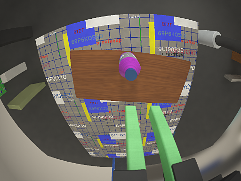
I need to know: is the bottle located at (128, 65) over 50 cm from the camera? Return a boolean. False
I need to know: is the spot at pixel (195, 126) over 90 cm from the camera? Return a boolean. True
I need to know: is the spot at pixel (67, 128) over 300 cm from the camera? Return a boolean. False
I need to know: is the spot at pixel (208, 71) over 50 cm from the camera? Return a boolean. True
